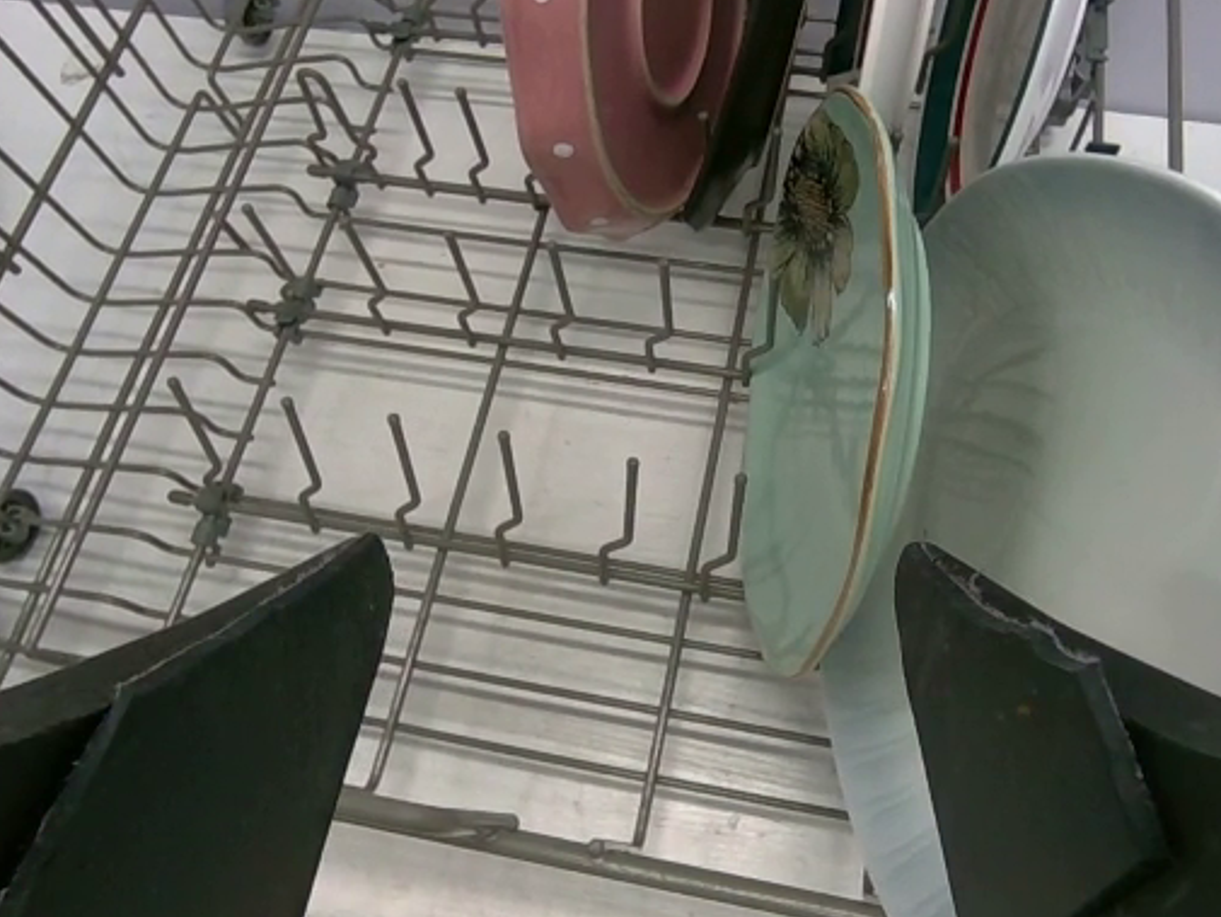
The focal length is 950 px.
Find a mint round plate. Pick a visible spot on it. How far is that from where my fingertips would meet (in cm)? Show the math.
Where the fingertips would meet: pixel (639, 564), depth ≈ 14.9 cm
Mint round plate: pixel (837, 390), depth ≈ 33.5 cm
Forward = object depth − fingertip depth = 33.5 − 14.9 = 18.6 cm
Right of the fingertips ≈ 6.2 cm
Down from the fingertips ≈ -4.1 cm
Total distance = √(forward² + right² + down²) = √(18.6² + 6.2² + (-4.1)²) = 20.0 cm
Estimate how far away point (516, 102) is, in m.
0.329
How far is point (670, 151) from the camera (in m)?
0.405
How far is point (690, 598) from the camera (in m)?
0.426
